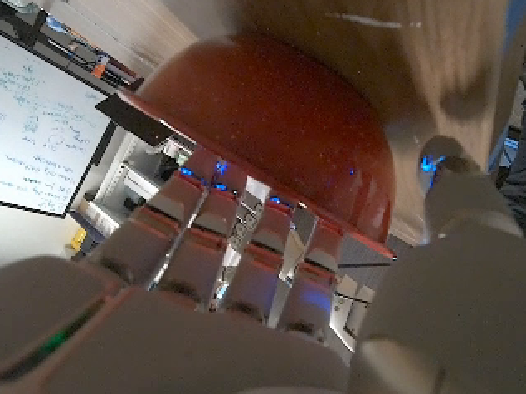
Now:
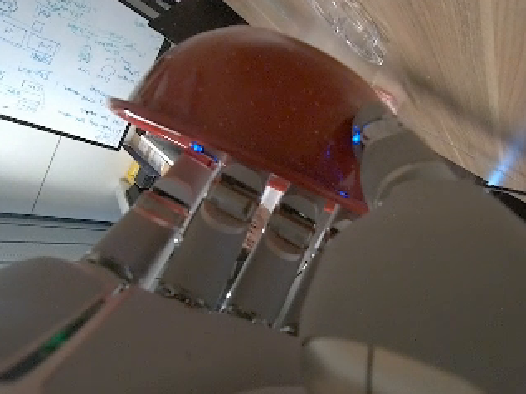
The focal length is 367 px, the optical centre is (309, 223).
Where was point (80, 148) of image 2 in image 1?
[20, 218]
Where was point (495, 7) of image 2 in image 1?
hidden
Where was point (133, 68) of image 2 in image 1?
[83, 137]
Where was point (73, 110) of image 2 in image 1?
[15, 179]
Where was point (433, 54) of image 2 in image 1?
hidden
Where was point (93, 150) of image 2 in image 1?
[35, 219]
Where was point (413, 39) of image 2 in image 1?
hidden
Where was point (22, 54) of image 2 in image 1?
out of view
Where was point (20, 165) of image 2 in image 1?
out of view
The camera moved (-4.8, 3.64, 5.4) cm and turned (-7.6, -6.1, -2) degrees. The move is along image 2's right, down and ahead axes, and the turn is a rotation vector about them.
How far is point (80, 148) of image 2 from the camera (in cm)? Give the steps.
Same point in image 1: (20, 218)
Lens distortion: small, but non-square pixels can throw off triangulation
Depth by eye ≈ 242.7 cm
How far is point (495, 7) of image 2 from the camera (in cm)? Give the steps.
Same point in image 1: hidden, so can't triangulate
Depth by eye ≈ 23.7 cm
